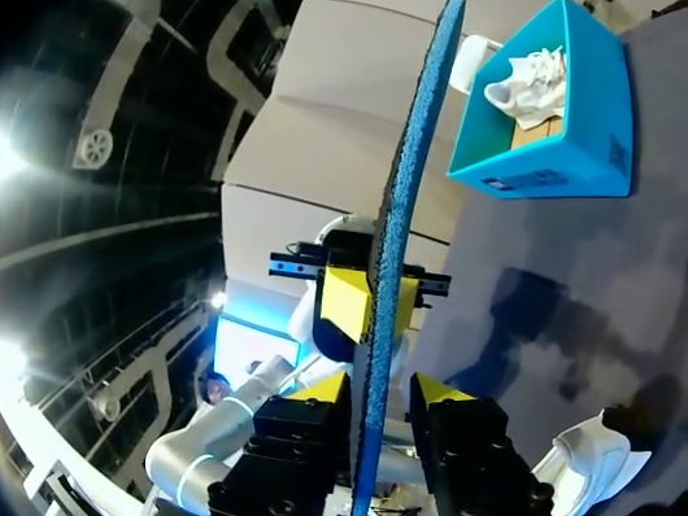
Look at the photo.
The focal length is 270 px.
What's the camera-distance offset of the point at (422, 195) beyond the point at (516, 231)?
Answer: approximately 1.12 m
Find which of the point at (426, 206) and the point at (184, 335) lies farther from the camera.
Answer: the point at (184, 335)
What's the camera's distance to the point at (470, 254)?
Answer: approximately 0.64 m
From the viewpoint of this shot, is the point at (422, 248) under 0.9 m away?
Answer: no
Length of the straight line joining the point at (422, 195) and the point at (516, 231)?
Answer: approximately 1.17 m
Report the depth value at the point at (257, 326).
Answer: approximately 1.93 m
Determine the distance from the point at (426, 206) to the point at (470, 254).
Answer: approximately 0.99 m
